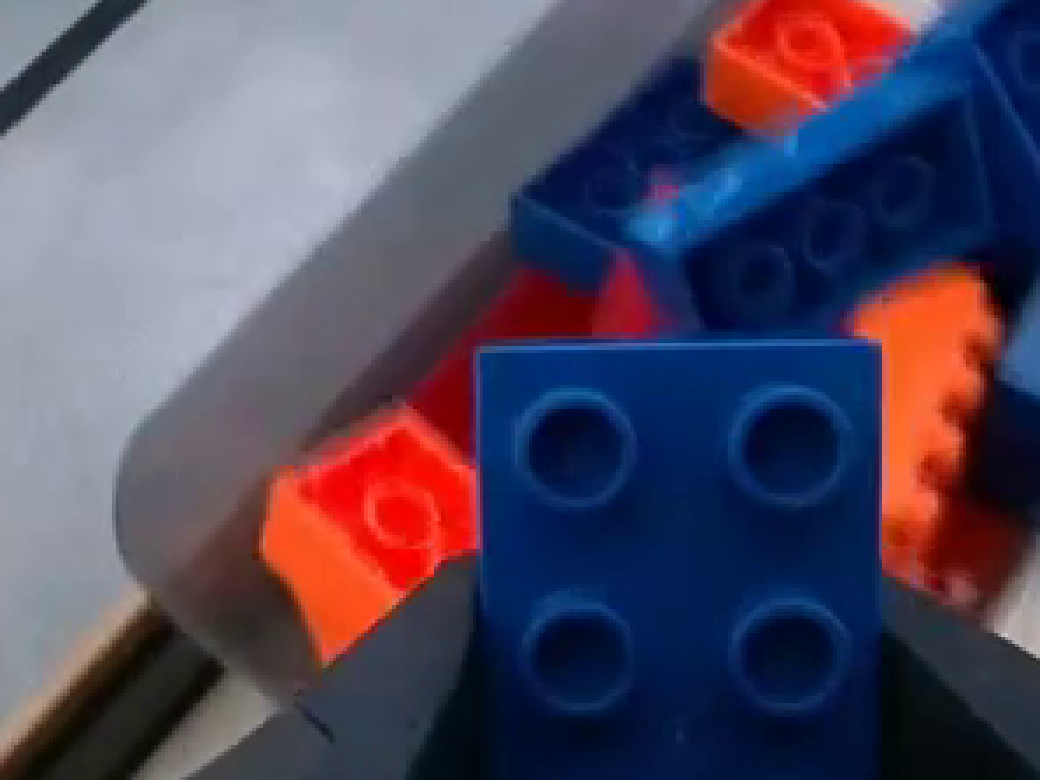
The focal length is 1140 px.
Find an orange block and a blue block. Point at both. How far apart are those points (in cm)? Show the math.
Orange block: pixel (372, 508), depth ≈ 18.7 cm
Blue block: pixel (677, 456), depth ≈ 8.8 cm
Offset in the image plane ≈ 3.9 cm
Depth offset = 18.7 − 8.8 = 9.9 cm
Total distance = √(offset in the image plane² + depth offset²) = √(3.9² + 9.9²) = 10.6 cm
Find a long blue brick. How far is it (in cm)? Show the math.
Location: (849, 201)
Opposite edges: (790, 135), (869, 295)
Apparent size = √((869 − 790)² + (295 − 135)²) = 178 px
Real size ≈ 3.3 cm
Distance = focal length × real size ÷ apparent size = 1140 × 3.3 ÷ 178 = 21.1 cm
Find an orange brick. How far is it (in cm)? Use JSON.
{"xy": [933, 323], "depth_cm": 20.1}
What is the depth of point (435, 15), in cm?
141.9
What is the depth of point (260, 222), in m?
1.316
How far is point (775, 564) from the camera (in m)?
0.088
